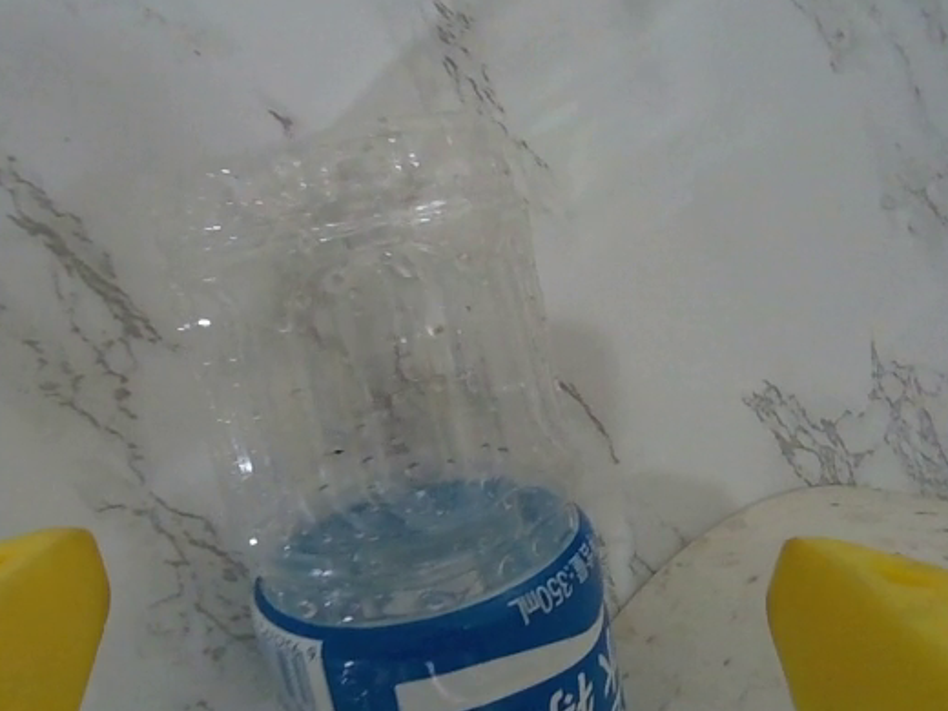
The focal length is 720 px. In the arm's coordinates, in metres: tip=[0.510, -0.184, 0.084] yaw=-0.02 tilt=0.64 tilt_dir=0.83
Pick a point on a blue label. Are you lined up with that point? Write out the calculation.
Blue label: pixel (498, 691)
Where the gripper would land if it went straight down: (369, 519)
Error right in the image ≈ 0.012 m
Error up in the image ≈ -0.022 m
Image right, in the arm's axes = (cos(yaw), sin(yaw)) = (cos(-0.02), sin(-0.02)) = (1.000, -0.020)
Image up, in the arm's axes = (-sin(yaw), cos(yaw)) = (0.020, 1.000)
Move = error right × image right + error up × image up = 0.012 × (1.000, -0.020) + (-0.022) × (0.020, 1.000) = (0.012, -0.022) m
New position = tip + move = (0.510, -0.184) + (0.012, -0.022) = (0.522, -0.206) m
Distance to move = √(0.012² + (-0.022)²) = 0.025 m
Lined up (within 0.02 m)? 0.025 ≥ 0.02, so no
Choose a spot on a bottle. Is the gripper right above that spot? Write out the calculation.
Bottle: pixel (356, 276)
Where the gripper would land if it went straight down: (369, 519)
Error right in the image ≈ 0.012 m
Error up in the image ≈ 0.042 m
Image right, in the arm's axes = (cos(yaw), sin(yaw)) = (cos(-0.02), sin(-0.02)) = (1.000, -0.020)
Image up, in the arm's axes = (-sin(yaw), cos(yaw)) = (0.020, 1.000)
Move = error right × image right + error up × image up = 0.012 × (1.000, -0.020) + 0.042 × (0.020, 1.000) = (0.013, 0.042) m
New position = tip + move = (0.510, -0.184) + (0.013, 0.042) = (0.523, -0.142) m
Distance to move = √(0.013² + 0.042²) = 0.044 m
Lined up (within 0.02 m)? 0.044 ≥ 0.02, so no
